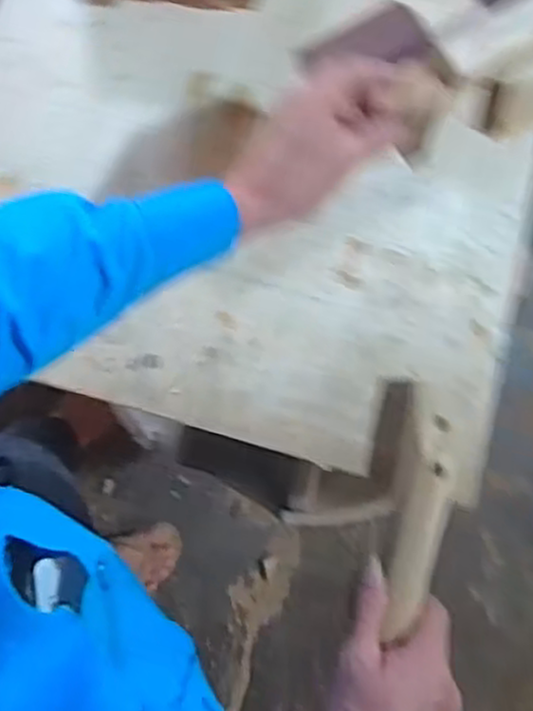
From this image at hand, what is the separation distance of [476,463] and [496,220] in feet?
0.661

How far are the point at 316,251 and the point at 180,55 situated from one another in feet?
0.700

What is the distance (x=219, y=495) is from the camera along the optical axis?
4.963 feet

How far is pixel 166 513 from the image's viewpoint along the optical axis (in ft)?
4.931

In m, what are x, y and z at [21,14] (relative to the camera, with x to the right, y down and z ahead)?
(-0.216, -0.302, 0.569)

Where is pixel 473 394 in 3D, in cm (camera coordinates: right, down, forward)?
(16.2, 2.1, 65.7)

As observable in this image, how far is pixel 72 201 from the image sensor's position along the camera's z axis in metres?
0.461

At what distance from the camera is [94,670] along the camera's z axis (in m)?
0.283

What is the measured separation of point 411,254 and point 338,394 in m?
0.134

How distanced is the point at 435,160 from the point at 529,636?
1.182 meters

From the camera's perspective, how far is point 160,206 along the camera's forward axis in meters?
0.469

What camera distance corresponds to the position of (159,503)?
1497mm

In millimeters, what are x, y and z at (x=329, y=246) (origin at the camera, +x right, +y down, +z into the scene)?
(52, -98, 637)

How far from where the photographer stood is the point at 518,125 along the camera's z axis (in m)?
0.652

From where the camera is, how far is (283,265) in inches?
24.78

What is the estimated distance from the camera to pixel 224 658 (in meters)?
1.524

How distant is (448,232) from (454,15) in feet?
0.630

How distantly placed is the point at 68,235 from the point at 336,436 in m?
0.309
